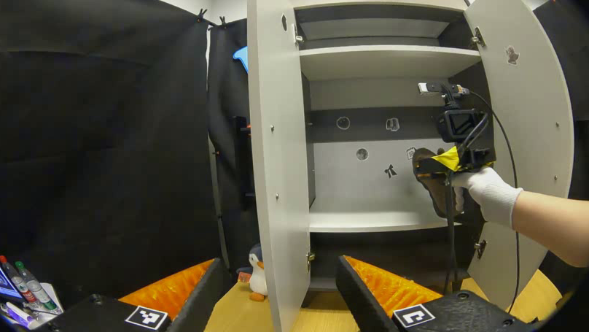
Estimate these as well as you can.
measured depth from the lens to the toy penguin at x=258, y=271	63 cm
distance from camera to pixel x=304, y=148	47 cm
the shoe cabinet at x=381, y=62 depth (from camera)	52 cm
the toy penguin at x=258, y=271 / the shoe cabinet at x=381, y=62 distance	75 cm
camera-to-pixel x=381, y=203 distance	65 cm
